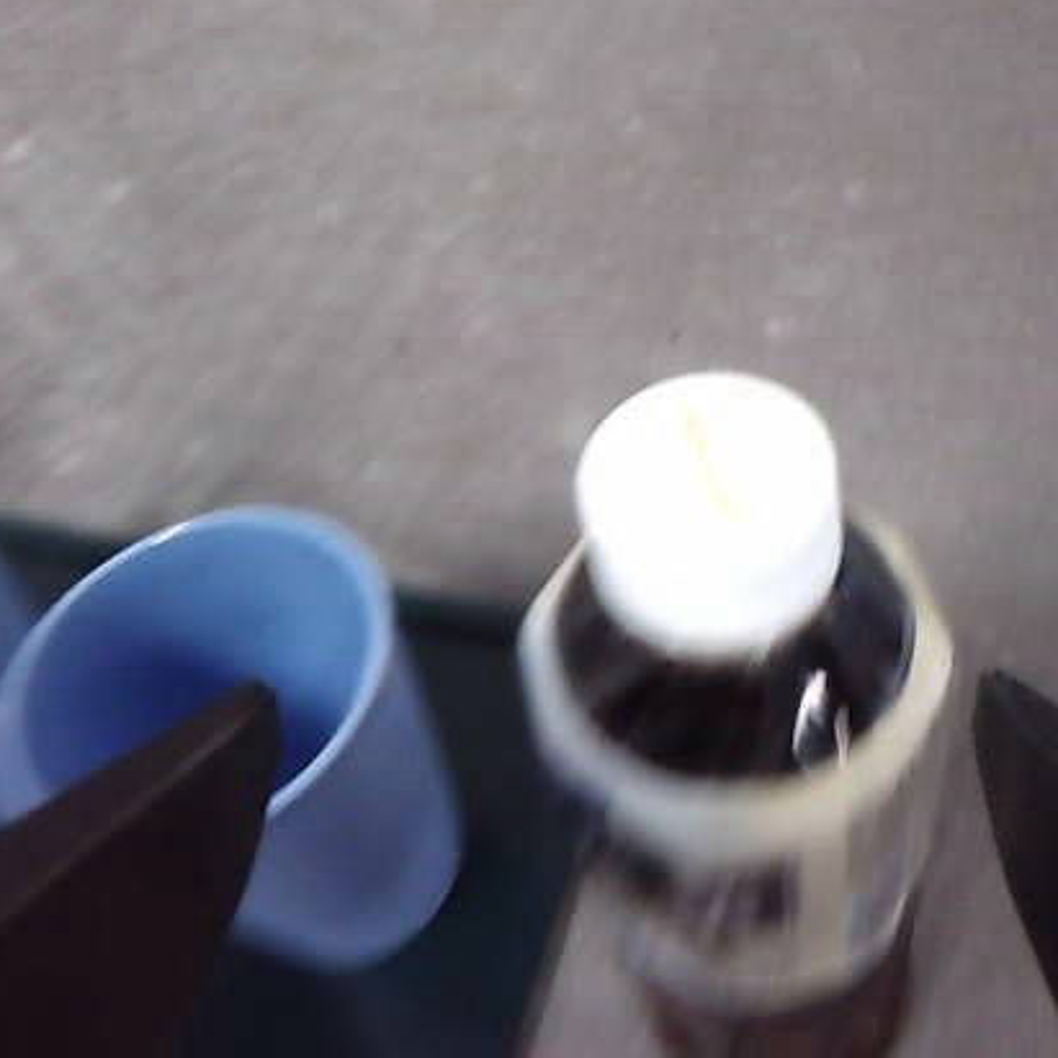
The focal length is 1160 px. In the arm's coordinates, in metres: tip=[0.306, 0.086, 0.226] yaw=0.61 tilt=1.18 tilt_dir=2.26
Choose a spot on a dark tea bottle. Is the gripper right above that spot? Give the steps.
Dark tea bottle: pixel (740, 657)
Where the gripper would land: (685, 865)
Error right in the picture ~ 0.011 m
Error up in the picture ~ 0.013 m
Picture right, in the arm's axes = (cos(yaw), sin(yaw)) = (cos(0.61), sin(0.61)) = (0.820, 0.573)
Picture up, in the arm's axes = (-sin(yaw), cos(yaw)) = (-0.573, 0.820)
Move = error right * picture right + error up * picture up = 0.011 * (0.820, 0.573) + 0.013 * (-0.573, 0.820) = (0.002, 0.017) m
New position = tip + move = (0.306, 0.086) + (0.002, 0.017) = (0.308, 0.103) m
Length of the move = sqrt(0.002**2 + 0.017**2) = 0.017 m
Lined up (within 0.02 m)? 0.017 < 0.02, so yes
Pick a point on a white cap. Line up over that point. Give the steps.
White cap: pixel (711, 477)
Where the gripper would land: (685, 865)
Error right in the picture ~ 0.011 m
Error up in the picture ~ 0.025 m
Picture right, in the arm's axes = (cos(yaw), sin(yaw)) = (cos(0.61), sin(0.61)) = (0.820, 0.573)
Picture up, in the arm's axes = (-sin(yaw), cos(yaw)) = (-0.573, 0.820)
Move = error right * picture right + error up * picture up = 0.011 * (0.820, 0.573) + 0.025 * (-0.573, 0.820) = (-0.005, 0.027) m
New position = tip + move = (0.306, 0.086) + (-0.005, 0.027) = (0.301, 0.113) m
Length of the move = sqrt((-0.005)**2 + 0.027**2) = 0.027 m
Lined up already (within 0.02 m)? 0.027 >= 0.02, so no
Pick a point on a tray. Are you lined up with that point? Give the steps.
Tray: pixel (454, 994)
Where the gripper would land: (685, 865)
Error right in the picture ~ -0.081 m
Error up in the picture ~ 0.045 m, ignoring height (the point only appears below the landing spot because of the viewpoint)
Picture right, in the arm's axes = (cos(yaw), sin(yaw)) = (cos(0.61), sin(0.61)) = (0.820, 0.573)
Picture up, in the arm's axes = (-sin(yaw), cos(yaw)) = (-0.573, 0.820)
Move = error right * picture right + error up * picture up = -0.081 * (0.820, 0.573) + 0.045 * (-0.573, 0.820) = (-0.092, -0.010) m
New position = tip + move = (0.306, 0.086) + (-0.092, -0.010) = (0.214, 0.076) m
Length of the move = sqrt((-0.092)**2 + (-0.010)**2) = 0.093 m
Lined up (within 0.02 m)? 0.093 >= 0.02, so no
